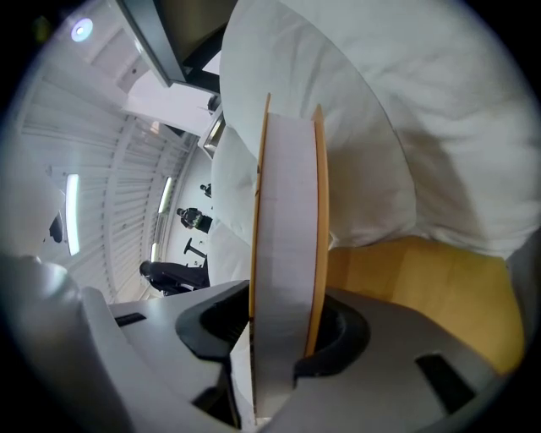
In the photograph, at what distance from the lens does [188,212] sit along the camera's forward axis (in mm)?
2864

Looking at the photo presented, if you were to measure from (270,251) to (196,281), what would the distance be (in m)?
1.523

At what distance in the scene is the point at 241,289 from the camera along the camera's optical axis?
87 millimetres

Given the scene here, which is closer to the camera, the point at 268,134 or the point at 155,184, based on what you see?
the point at 268,134

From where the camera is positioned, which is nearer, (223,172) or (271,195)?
(271,195)

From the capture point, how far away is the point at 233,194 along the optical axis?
0.877 feet

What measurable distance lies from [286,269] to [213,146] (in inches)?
46.07

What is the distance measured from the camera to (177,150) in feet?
11.865

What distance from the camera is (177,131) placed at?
3076mm

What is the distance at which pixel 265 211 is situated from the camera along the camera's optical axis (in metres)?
0.074

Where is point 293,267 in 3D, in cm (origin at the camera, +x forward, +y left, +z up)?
(7.2, -1.3, -3.0)

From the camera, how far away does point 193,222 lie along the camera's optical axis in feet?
9.373

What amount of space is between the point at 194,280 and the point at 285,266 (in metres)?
1.528

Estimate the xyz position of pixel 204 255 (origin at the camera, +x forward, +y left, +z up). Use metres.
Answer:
(1.511, 0.868, -0.513)

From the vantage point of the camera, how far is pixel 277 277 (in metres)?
0.071

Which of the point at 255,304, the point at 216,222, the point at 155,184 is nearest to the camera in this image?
the point at 255,304

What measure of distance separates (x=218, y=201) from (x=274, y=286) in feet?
0.954

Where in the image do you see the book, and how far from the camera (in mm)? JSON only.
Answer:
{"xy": [287, 211], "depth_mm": 75}
